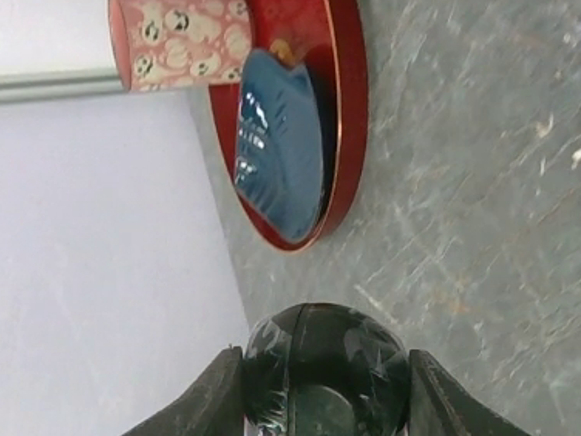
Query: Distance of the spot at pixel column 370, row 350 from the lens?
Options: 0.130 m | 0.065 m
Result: 0.130 m
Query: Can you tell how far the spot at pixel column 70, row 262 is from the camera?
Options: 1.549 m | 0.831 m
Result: 0.831 m
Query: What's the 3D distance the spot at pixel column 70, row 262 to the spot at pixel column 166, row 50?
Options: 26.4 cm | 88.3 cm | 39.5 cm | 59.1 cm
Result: 39.5 cm
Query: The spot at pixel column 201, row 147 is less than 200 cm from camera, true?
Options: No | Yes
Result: Yes
